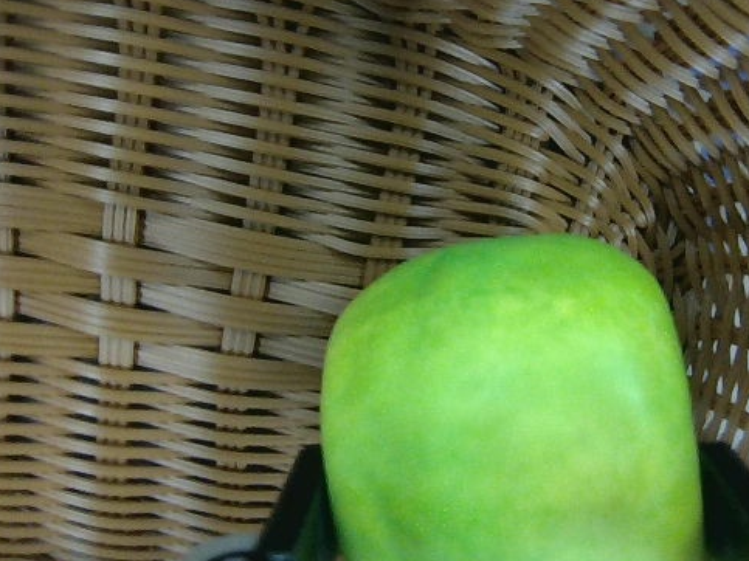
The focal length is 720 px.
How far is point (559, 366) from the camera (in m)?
0.132
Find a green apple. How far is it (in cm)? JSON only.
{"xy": [509, 442], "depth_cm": 12.9}
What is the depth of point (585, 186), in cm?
20.2
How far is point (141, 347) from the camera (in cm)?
19.3
